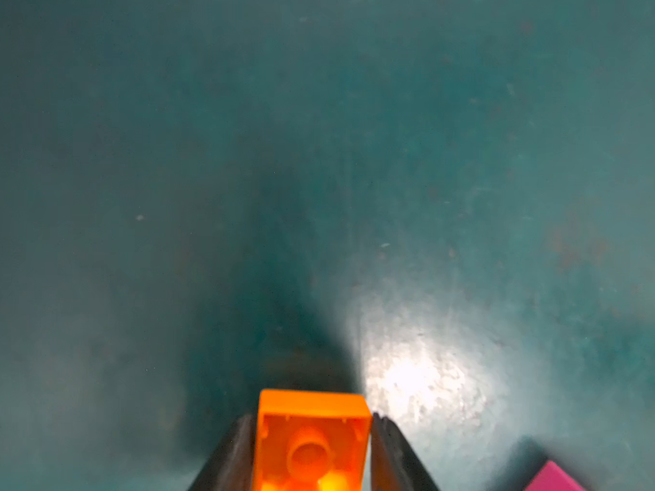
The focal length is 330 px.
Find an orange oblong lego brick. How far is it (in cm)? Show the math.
Pixel: (312, 427)
Edge pixels: (253, 469), (361, 480)
Size in pixels = sqrt((361 - 253)^2 + (480 - 469)^2) = 109 px
Real size: about 2.9 cm
Distance from the camera = focal length * real size / size in pixels = 330 * 2.9 / 109 = 8.8 cm
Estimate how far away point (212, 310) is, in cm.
9.3
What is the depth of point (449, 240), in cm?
9.8
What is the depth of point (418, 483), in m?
0.07
